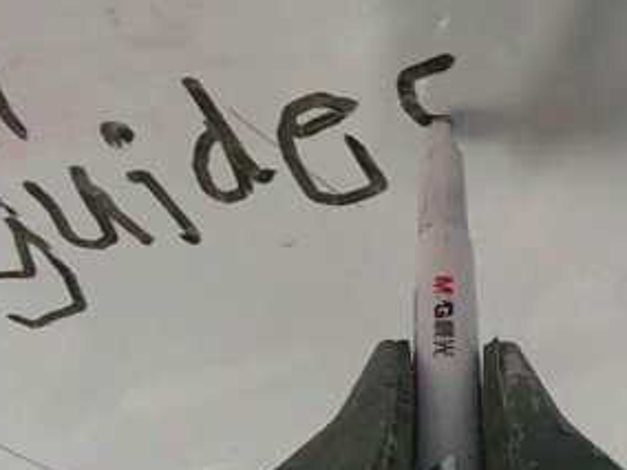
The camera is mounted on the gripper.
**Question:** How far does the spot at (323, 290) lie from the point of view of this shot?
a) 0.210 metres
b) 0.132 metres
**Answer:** a) 0.210 metres

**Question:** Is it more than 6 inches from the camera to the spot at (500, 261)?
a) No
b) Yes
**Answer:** b) Yes

